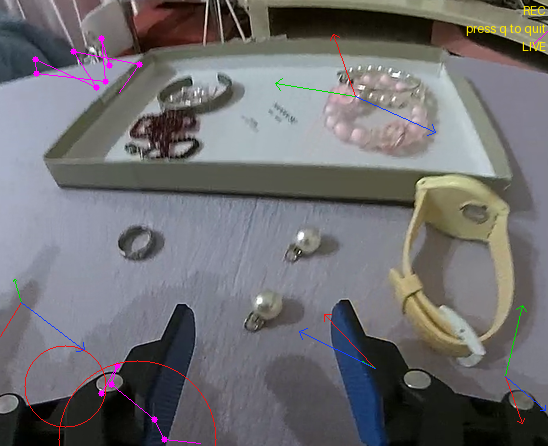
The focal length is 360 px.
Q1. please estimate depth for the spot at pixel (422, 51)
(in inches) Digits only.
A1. 11.5

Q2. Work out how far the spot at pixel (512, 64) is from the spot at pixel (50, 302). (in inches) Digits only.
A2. 28.9

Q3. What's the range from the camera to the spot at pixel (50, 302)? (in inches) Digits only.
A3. 6.6

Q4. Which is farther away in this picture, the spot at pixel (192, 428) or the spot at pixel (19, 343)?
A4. spot at pixel (19, 343)

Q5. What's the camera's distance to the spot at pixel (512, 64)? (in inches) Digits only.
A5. 20.1

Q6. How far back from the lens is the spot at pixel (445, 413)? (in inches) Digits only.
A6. 2.4

